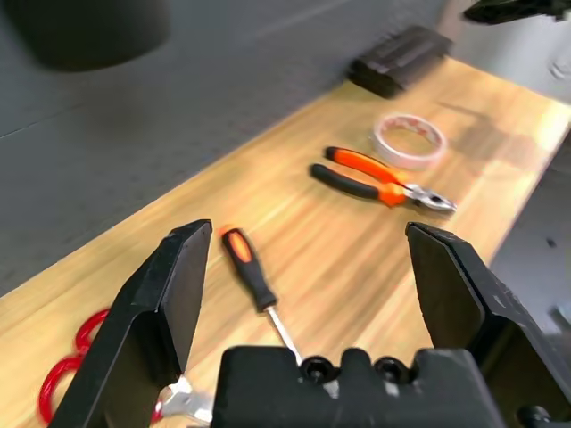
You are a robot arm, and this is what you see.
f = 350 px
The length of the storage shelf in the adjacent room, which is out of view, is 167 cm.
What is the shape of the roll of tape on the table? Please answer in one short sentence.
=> The roll of tape is ring-shaped.
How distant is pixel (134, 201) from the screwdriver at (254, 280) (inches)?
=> 5.6 inches
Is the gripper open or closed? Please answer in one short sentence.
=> The gripper is open.
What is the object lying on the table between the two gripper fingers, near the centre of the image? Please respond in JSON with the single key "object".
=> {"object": "screwdriver"}
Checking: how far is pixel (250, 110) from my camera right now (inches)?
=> 15.4 inches
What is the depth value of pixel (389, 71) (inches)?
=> 19.3 inches
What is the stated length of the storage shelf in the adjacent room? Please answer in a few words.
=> 167 cm
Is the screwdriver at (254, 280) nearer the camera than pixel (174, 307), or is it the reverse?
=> Pixel (174, 307)
